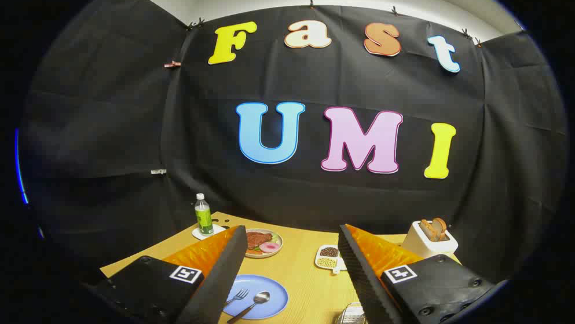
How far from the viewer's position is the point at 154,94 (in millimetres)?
836

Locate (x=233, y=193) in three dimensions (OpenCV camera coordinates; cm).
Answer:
(-28.3, 19.1, 94.9)

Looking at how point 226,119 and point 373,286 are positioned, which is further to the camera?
point 226,119

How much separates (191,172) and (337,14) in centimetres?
133.1

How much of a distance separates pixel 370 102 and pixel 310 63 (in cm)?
35.1

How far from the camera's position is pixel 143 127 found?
0.818m

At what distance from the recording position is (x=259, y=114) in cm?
85.7

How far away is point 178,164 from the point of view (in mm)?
986

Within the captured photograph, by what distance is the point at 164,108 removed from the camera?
3.028 ft

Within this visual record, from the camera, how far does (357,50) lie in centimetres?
73.0

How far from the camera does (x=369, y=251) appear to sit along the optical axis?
9.6 cm

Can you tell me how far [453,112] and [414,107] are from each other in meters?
0.250

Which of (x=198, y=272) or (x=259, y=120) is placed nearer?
(x=198, y=272)

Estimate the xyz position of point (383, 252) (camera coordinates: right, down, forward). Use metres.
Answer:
(0.056, 0.064, 0.092)

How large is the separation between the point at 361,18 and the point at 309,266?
4.453ft

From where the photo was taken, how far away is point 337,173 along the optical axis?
2.713 ft

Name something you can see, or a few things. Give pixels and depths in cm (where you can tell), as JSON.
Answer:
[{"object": "fork", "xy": [236, 297]}, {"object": "white toaster", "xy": [430, 239], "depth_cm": 40.0}, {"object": "wire cutlery holder", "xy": [350, 320]}, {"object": "blue plate", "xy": [272, 302]}, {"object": "green bottle", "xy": [204, 217], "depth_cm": 67.9}, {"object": "wooden table", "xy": [303, 278], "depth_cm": 48.9}]

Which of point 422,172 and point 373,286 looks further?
point 422,172
